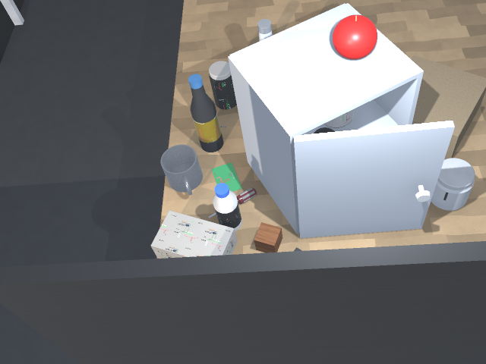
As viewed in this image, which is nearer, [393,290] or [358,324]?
[393,290]

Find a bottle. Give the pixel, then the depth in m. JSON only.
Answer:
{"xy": [226, 207], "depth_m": 1.118}

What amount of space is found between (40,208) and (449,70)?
1581 mm

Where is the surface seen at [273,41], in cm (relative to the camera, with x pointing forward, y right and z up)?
(103.7, 6.1, 27.9)

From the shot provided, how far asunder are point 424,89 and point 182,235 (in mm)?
669

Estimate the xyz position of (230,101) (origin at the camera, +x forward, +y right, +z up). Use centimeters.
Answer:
(139.2, -3.3, 21.3)

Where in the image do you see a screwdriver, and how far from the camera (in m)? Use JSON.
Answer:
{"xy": [244, 197], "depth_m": 1.225}

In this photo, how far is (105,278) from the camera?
1.730 ft

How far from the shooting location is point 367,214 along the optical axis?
3.583 feet

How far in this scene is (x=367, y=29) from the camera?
924mm

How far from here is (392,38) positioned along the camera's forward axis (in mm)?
1500

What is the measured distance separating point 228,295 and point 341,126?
0.631 metres

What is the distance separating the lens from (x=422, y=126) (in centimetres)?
87.3

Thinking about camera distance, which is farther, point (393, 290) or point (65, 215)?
point (65, 215)

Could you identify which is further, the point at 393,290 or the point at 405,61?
the point at 405,61

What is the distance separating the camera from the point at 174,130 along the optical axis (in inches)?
55.13

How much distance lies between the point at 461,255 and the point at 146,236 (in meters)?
1.563

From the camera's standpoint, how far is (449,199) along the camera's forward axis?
112.6 cm

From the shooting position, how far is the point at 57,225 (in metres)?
2.023
